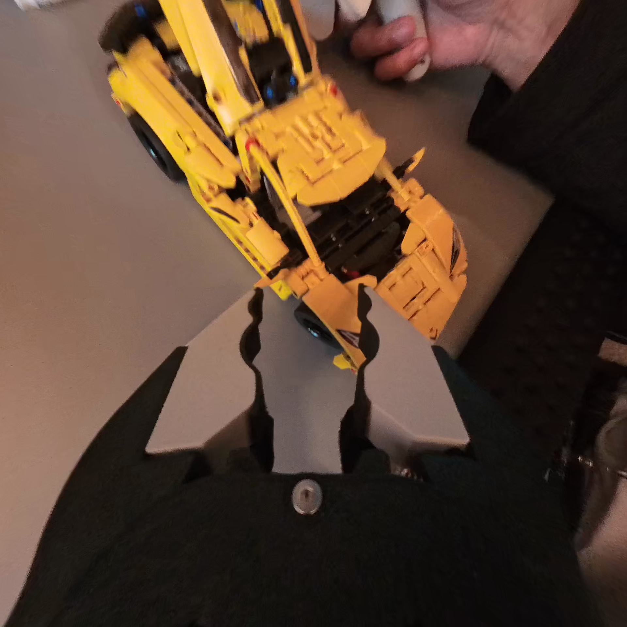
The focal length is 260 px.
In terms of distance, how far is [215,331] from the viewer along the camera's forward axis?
9.9cm

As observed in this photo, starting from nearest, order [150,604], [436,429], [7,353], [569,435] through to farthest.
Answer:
1. [150,604]
2. [436,429]
3. [7,353]
4. [569,435]

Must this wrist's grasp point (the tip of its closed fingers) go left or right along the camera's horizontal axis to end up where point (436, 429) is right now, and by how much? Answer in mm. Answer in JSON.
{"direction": "right", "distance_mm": 31}

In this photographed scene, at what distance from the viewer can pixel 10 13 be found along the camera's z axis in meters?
0.192

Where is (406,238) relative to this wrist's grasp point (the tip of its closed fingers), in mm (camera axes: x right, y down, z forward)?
(61, -34, 18)

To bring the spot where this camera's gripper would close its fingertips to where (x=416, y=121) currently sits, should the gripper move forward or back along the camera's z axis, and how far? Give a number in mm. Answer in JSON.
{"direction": "forward", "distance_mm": 106}

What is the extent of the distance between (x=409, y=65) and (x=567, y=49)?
4.23 inches

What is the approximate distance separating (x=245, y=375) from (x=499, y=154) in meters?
0.326

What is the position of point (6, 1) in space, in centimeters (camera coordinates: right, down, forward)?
(-22.5, -22.9, 19.3)

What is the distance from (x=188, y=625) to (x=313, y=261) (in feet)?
0.450

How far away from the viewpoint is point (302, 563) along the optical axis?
42 mm

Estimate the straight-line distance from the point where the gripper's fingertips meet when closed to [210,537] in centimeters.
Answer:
12.1

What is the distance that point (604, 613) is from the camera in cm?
18.0

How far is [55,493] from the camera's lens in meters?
0.153

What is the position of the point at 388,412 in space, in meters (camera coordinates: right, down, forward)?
(0.020, 0.026, 0.069)

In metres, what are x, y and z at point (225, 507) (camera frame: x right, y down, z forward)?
(-0.016, 0.035, 0.048)

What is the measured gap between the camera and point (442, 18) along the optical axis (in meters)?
0.205

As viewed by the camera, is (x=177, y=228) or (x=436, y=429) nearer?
(x=436, y=429)

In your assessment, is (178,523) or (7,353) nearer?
(178,523)

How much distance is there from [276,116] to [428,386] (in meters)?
0.153

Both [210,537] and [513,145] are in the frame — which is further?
[513,145]

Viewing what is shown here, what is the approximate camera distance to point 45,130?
18.4 centimetres

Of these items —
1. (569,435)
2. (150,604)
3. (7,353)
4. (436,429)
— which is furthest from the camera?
(569,435)

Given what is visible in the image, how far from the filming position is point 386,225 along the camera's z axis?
16.7cm

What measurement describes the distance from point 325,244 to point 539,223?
0.847 feet

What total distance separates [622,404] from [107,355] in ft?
1.390

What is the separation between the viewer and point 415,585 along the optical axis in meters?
0.040
